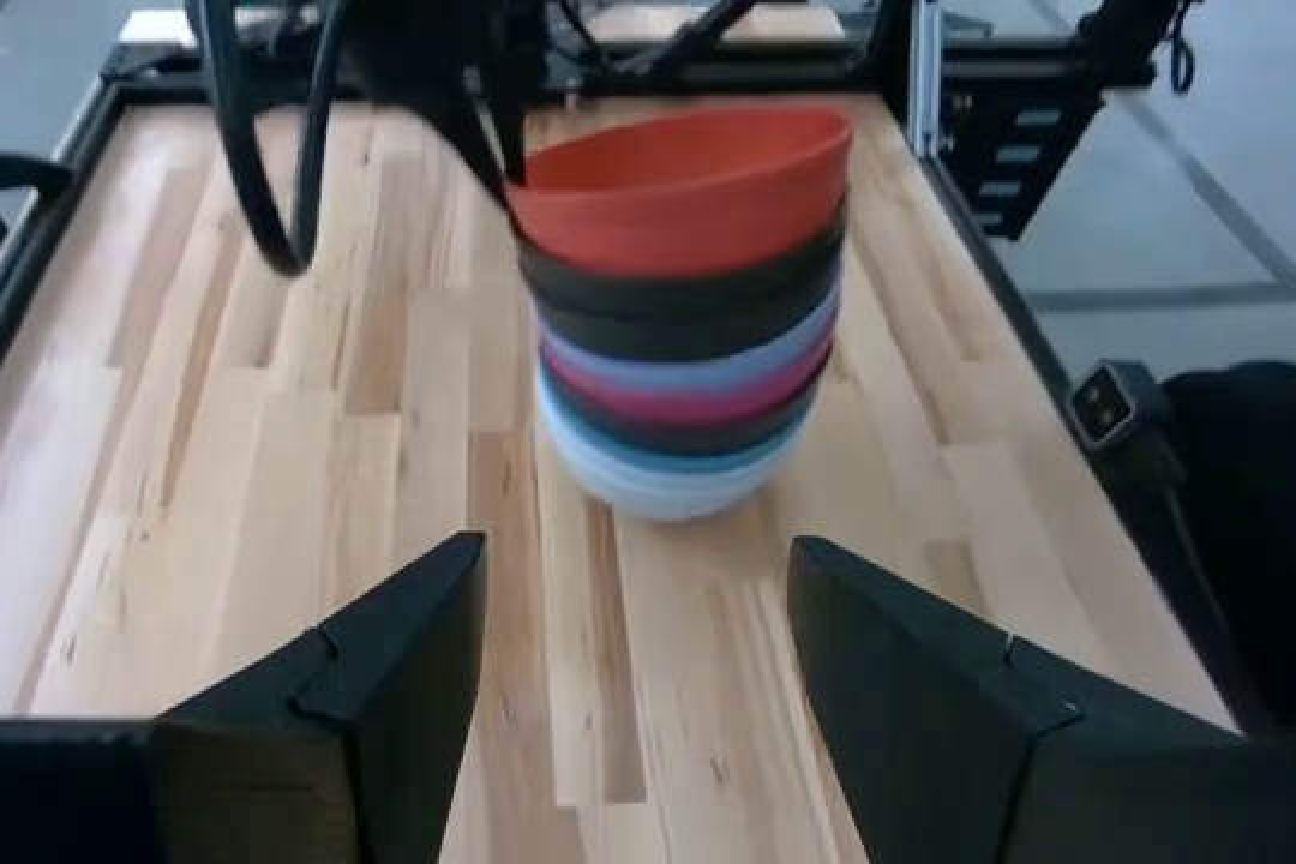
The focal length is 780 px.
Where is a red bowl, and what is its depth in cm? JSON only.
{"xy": [685, 193], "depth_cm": 28.2}
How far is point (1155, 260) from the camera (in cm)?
202.3
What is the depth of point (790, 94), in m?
0.768
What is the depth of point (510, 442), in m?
0.503
